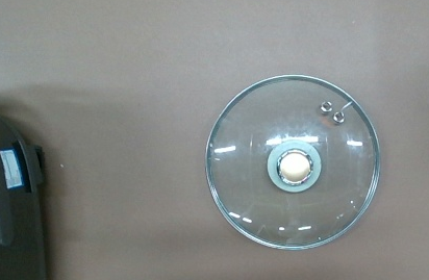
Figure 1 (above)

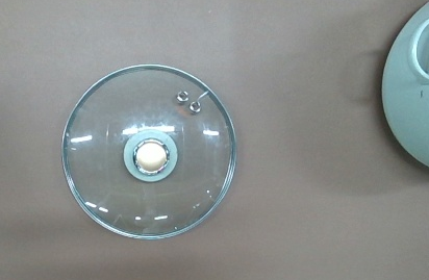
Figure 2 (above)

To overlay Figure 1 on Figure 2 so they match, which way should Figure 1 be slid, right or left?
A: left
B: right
A

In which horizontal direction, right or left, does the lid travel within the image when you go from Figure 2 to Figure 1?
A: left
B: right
B

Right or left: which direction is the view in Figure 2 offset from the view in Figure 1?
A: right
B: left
A

